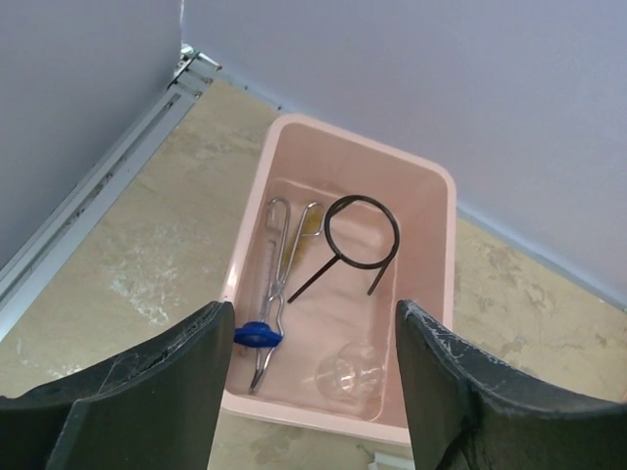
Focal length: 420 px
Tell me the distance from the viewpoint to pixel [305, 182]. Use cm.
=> 52.5
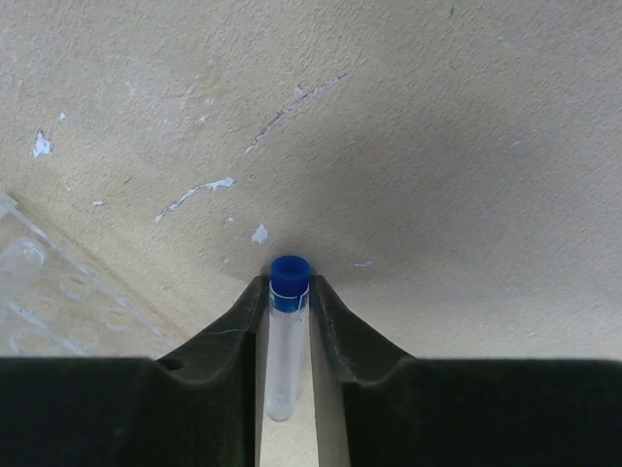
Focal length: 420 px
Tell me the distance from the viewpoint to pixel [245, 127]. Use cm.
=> 12.0
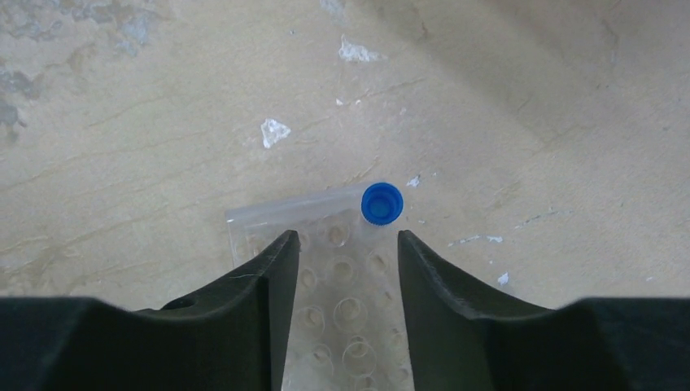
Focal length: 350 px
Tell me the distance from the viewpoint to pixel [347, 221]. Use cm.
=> 19.4
